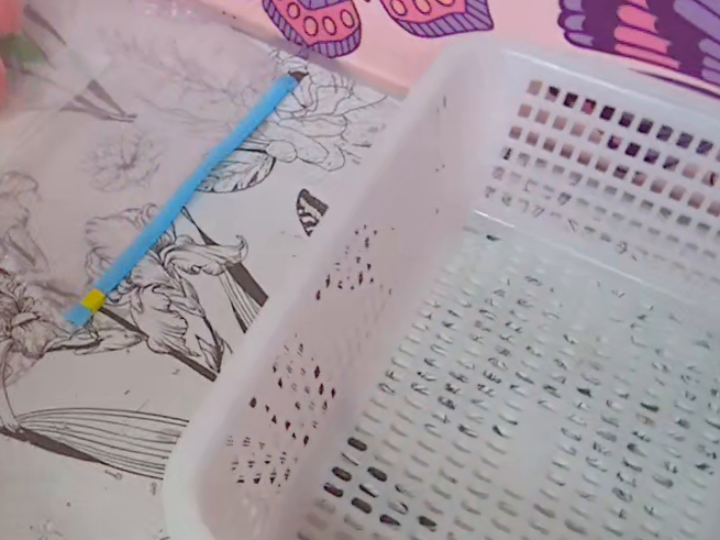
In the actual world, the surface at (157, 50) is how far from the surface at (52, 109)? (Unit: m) Roughly 0.103 meters in a straight line.
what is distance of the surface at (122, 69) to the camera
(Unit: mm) The surface at (122, 69) sits about 574 millimeters away.
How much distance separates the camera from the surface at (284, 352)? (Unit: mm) 338 millimeters or so.
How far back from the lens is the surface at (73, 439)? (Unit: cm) I'd say 38.7 centimeters.
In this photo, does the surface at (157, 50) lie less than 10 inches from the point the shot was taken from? No
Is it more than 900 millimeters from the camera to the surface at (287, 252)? No
